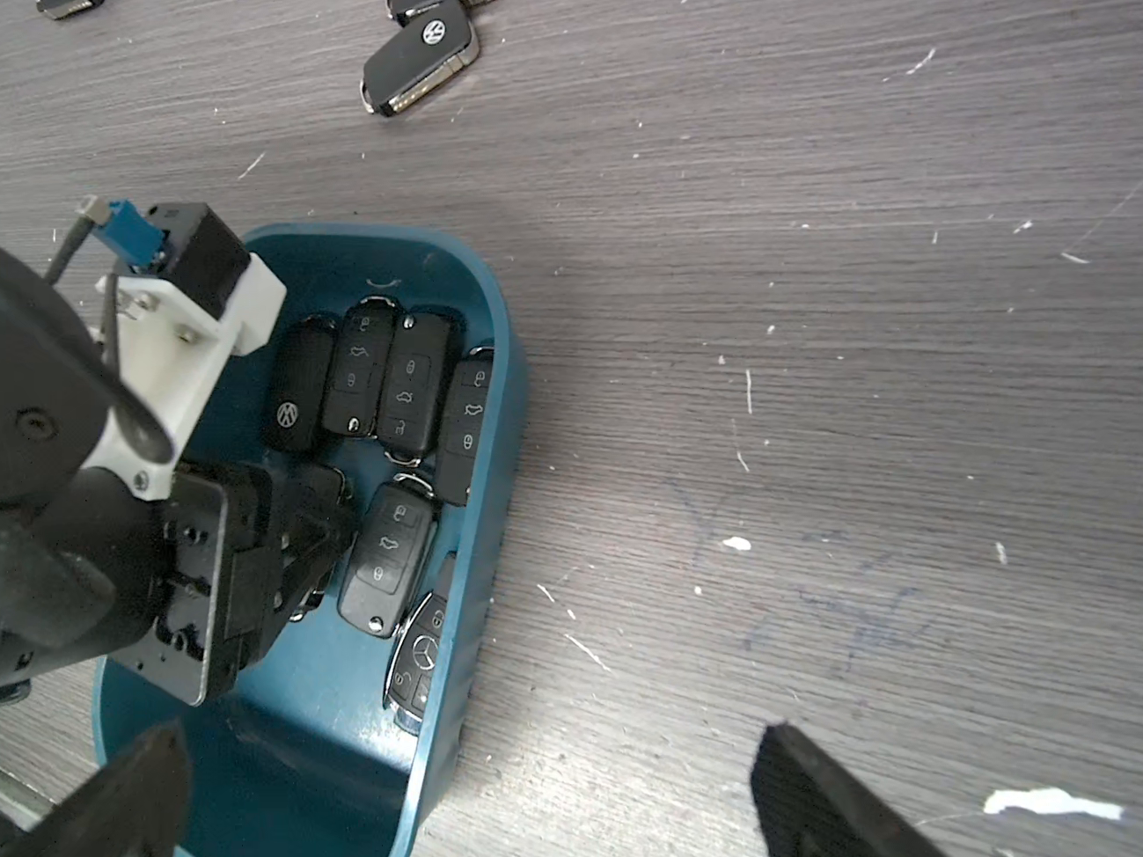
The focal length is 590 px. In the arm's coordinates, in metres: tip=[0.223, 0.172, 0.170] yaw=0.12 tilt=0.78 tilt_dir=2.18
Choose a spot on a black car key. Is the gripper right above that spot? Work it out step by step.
Black car key: pixel (369, 321)
Spot straight below the gripper: (661, 630)
Offset right in the picture ≈ -0.126 m
Offset up in the picture ≈ 0.130 m
Picture right, in the arm's axes = (cos(yaw), sin(yaw)) = (cos(0.12), sin(0.12)) = (0.993, 0.120)
Picture up, in the arm's axes = (-sin(yaw), cos(yaw)) = (-0.120, 0.993)
Move = offset right · picture right + offset up · picture up = -0.126 · (0.993, 0.120) + 0.130 · (-0.120, 0.993) = (-0.141, 0.114) m
New position = tip + move = (0.223, 0.172) + (-0.141, 0.114) = (0.082, 0.286) m
Length of the move = √((-0.141)² + 0.114²) = 0.181 m
Lined up (within 0.02 m)? 0.181 ≥ 0.02, so no
